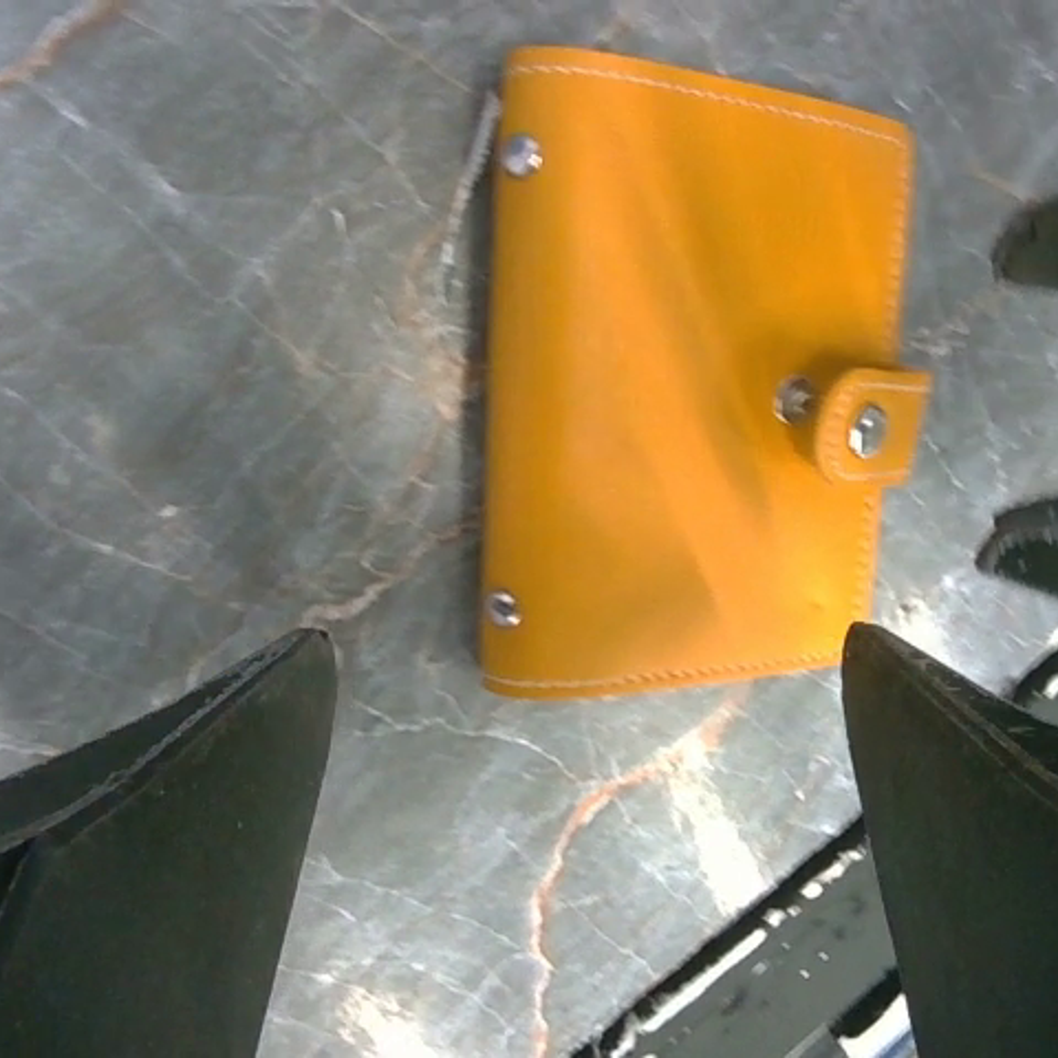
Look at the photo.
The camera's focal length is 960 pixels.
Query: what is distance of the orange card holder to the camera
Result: Approximately 0.164 m
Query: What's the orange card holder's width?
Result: Approximately 0.079 m
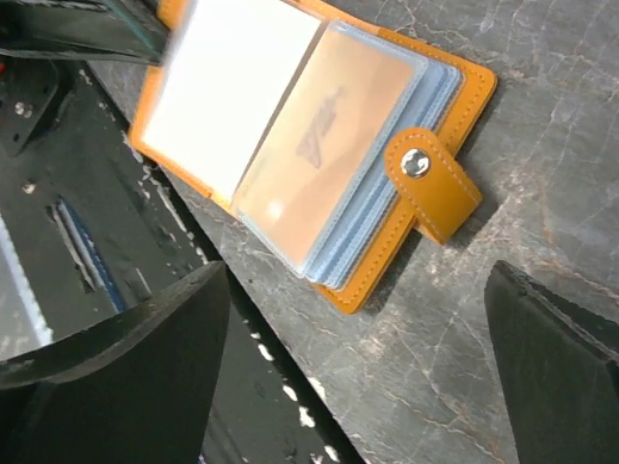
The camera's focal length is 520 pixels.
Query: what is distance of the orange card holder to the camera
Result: Approximately 0.173 m
